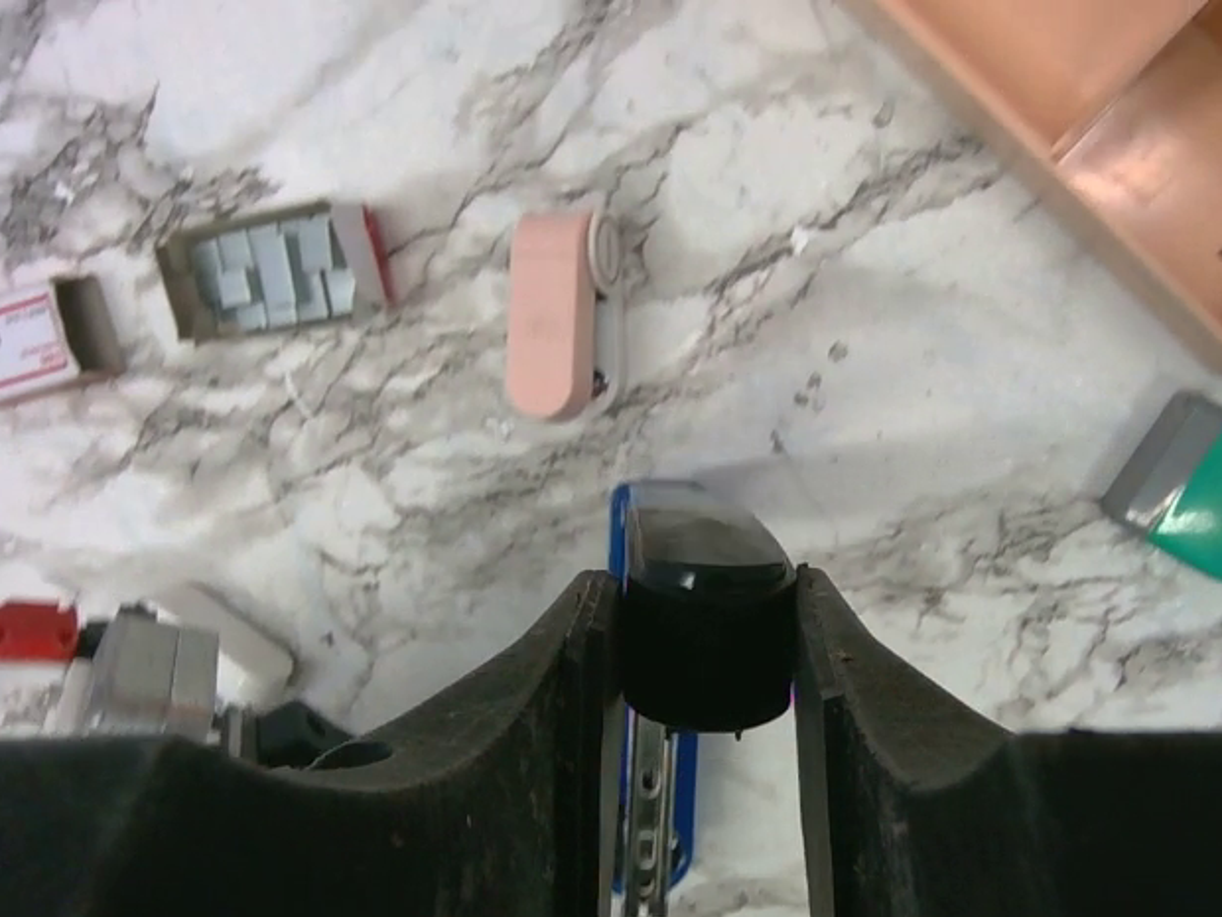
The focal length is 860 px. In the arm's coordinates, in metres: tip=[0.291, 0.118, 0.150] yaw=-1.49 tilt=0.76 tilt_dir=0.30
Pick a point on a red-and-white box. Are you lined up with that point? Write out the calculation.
Red-and-white box: at (0, 346)
Where the gripper would land, going straight down: (710, 586)
Error right in the image: about -0.303 m
Error up in the image: about 0.049 m
Image right, in the arm's axes = (cos(yaw), sin(yaw)) = (cos(-1.49), sin(-1.49)) = (0.081, -0.997)
Image up, in the arm's axes = (-sin(yaw), cos(yaw)) = (0.997, 0.081)
Move = error right * image right + error up * image up = -0.303 * (0.081, -0.997) + 0.049 * (0.997, 0.081) = (0.024, 0.306) m
Target = tip + move = (0.291, 0.118) + (0.024, 0.306) = (0.315, 0.424) m
Length of the move = sqrt(0.024^2 + 0.306^2) = 0.307 m
Lined up (within 0.02 m)? 0.307 >= 0.02, so no
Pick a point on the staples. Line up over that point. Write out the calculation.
Staples: at (276, 267)
Where the gripper would land, going straight down: (710, 586)
Error right in the image: about -0.184 m
Error up in the image: about 0.073 m
Image right, in the arm's axes = (cos(yaw), sin(yaw)) = (cos(-1.49), sin(-1.49)) = (0.081, -0.997)
Image up, in the arm's axes = (-sin(yaw), cos(yaw)) = (0.997, 0.081)
Move = error right * image right + error up * image up = -0.184 * (0.081, -0.997) + 0.073 * (0.997, 0.081) = (0.058, 0.189) m
Target = tip + move = (0.291, 0.118) + (0.058, 0.189) = (0.349, 0.307) m
Length of the move = sqrt(0.058^2 + 0.189^2) = 0.198 m
Lined up already (within 0.02 m)? 0.198 >= 0.02, so no
